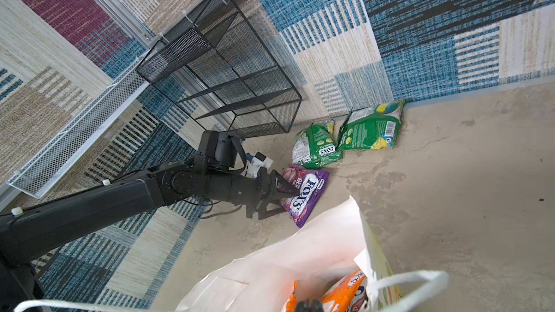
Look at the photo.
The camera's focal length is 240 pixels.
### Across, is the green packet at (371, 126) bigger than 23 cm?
No.

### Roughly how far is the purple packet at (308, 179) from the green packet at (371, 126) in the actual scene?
Approx. 18.6 cm.

